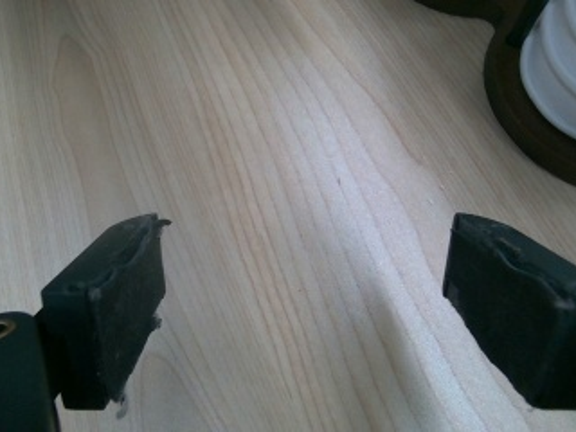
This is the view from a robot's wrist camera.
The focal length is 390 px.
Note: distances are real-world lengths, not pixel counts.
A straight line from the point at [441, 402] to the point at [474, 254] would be 7.5 cm long.
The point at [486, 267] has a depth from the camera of 8.0 cm.
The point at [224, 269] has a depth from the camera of 15.4 cm.
